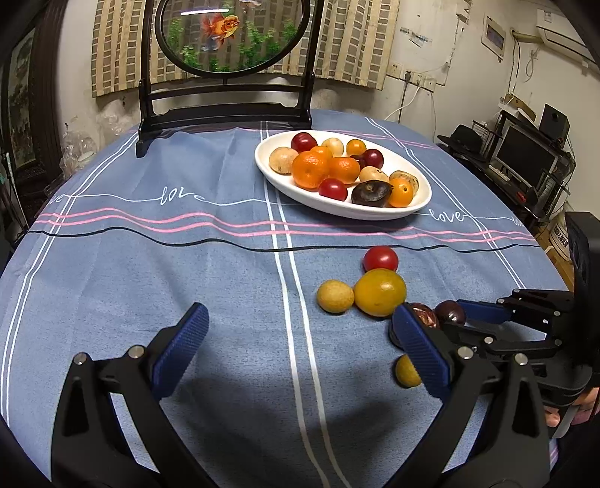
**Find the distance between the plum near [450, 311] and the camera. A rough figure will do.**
Approximately 16 cm.

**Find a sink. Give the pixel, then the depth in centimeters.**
Not visible.

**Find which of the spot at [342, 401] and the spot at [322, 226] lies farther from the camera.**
The spot at [322, 226].

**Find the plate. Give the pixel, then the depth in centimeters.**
[338, 206], 22 cm

